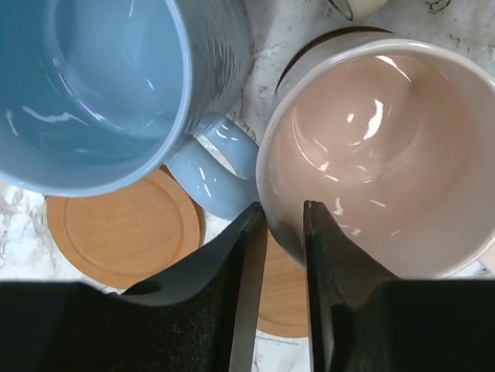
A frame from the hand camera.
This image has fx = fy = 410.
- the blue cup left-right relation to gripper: Left.
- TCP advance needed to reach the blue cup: 9 cm.
